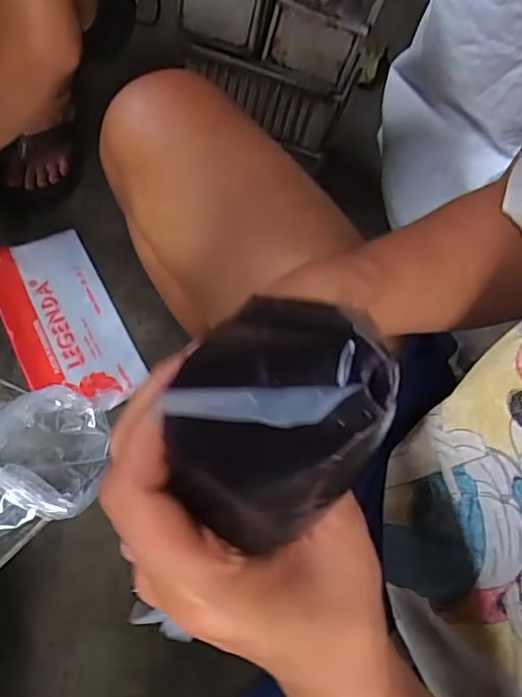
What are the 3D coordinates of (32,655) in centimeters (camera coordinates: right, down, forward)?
(-24.8, 33.2, 58.3)

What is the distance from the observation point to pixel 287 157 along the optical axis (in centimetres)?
46.5

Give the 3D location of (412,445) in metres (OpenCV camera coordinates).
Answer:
(0.101, 0.069, 0.422)

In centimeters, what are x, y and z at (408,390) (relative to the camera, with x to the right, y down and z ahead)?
(11.2, 3.6, 48.6)

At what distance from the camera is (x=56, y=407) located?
0.425 meters

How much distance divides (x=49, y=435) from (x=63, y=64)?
0.420m

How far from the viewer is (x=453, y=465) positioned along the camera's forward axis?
0.395 m

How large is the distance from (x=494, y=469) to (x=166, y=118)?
327 mm

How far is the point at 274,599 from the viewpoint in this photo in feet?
0.584

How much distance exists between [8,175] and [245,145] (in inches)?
22.85

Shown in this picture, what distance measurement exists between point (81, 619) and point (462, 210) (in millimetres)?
543

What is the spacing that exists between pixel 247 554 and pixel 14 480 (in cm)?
25.6

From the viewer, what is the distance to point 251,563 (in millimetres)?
178

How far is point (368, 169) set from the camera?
3.538 feet

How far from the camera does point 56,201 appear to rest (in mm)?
933

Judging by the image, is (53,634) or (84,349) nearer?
(53,634)

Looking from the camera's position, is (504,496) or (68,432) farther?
(68,432)

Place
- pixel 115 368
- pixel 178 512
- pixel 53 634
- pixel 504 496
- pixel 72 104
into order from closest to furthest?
pixel 178 512, pixel 504 496, pixel 53 634, pixel 115 368, pixel 72 104

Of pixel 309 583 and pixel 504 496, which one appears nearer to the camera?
pixel 309 583

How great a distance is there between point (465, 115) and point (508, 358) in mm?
689

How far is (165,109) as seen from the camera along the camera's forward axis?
1.438 ft

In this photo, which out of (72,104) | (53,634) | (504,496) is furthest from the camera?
(72,104)

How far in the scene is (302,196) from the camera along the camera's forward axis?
469 mm
